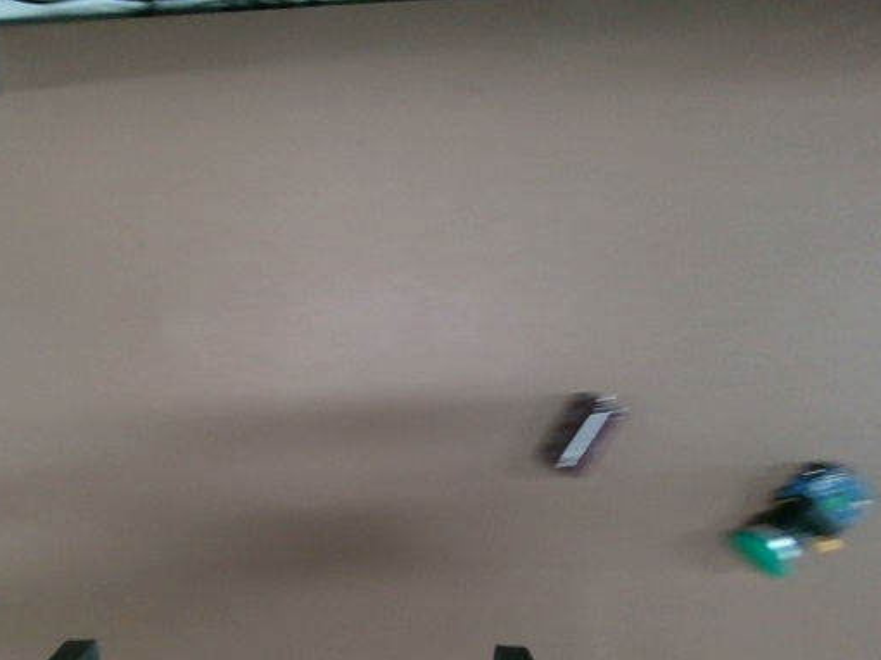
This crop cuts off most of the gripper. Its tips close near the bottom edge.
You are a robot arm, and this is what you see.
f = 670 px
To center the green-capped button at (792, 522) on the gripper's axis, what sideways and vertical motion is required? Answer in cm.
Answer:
It's 30 centimeters right and 4 centimeters down.
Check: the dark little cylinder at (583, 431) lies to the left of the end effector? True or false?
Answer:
False.
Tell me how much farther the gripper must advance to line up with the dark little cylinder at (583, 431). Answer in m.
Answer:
Estimated 0.27 meters.
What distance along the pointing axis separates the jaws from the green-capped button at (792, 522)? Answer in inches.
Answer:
Approx. 10 inches.
